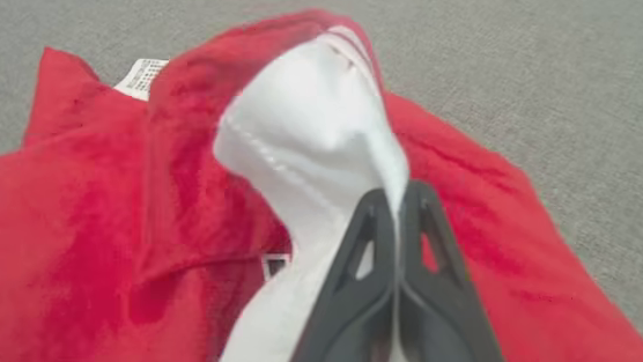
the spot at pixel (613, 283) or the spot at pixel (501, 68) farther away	spot at pixel (501, 68)
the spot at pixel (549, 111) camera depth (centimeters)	23.4
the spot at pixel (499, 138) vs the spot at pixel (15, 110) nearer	spot at pixel (499, 138)
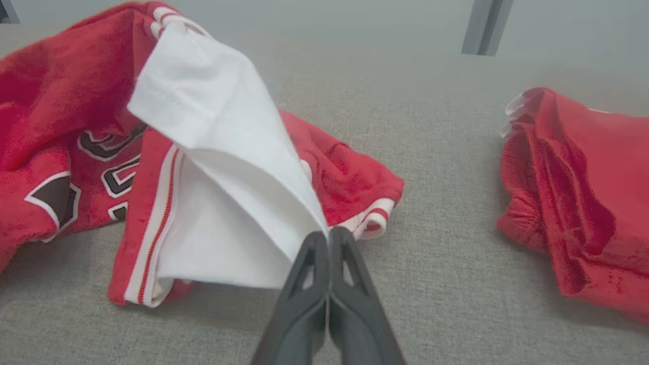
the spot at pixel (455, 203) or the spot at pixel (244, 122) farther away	spot at pixel (455, 203)
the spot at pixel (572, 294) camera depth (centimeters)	16.1
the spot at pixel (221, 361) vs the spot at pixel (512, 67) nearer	spot at pixel (221, 361)
